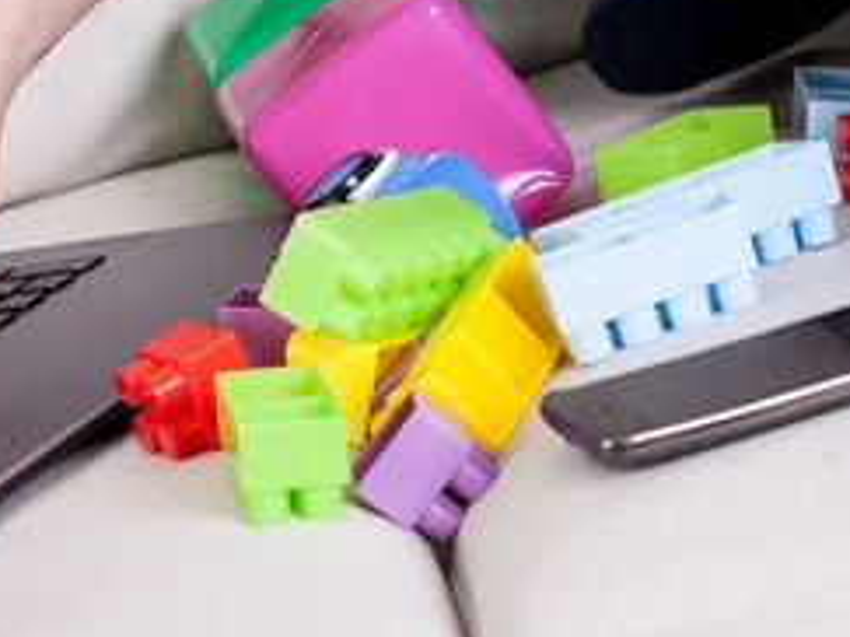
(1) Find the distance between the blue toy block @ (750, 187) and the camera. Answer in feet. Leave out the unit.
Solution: 4.7
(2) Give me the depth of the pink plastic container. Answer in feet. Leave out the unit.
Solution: 5.3
